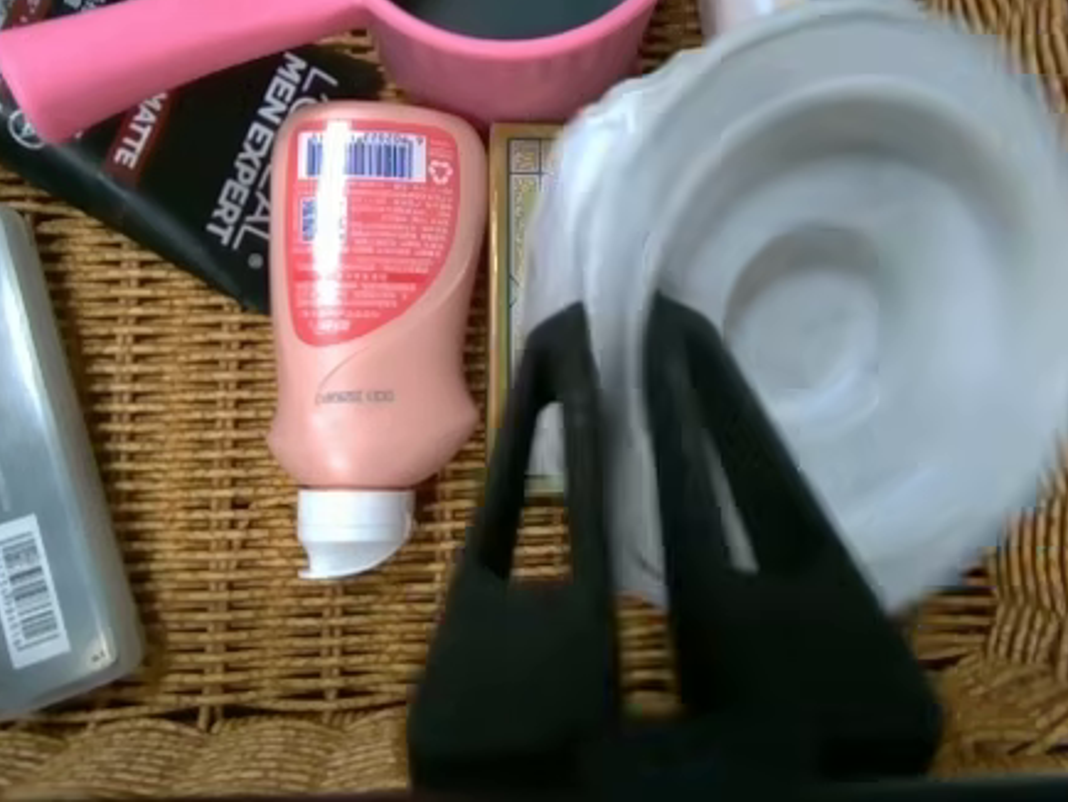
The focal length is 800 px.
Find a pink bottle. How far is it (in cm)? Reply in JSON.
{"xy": [380, 163], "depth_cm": 19.1}
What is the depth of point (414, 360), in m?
0.190
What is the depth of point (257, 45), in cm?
17.3
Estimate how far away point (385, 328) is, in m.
0.188
